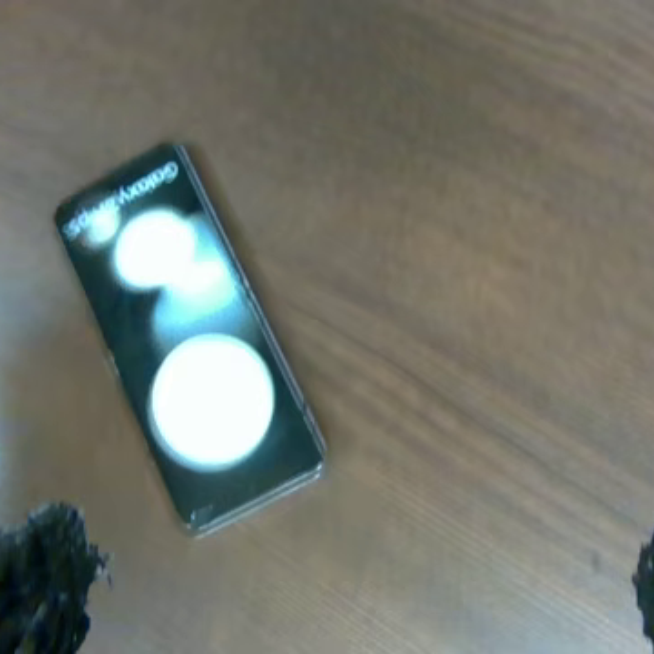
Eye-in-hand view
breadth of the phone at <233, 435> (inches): 2.8
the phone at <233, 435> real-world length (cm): 16.6
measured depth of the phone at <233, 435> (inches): 10.0
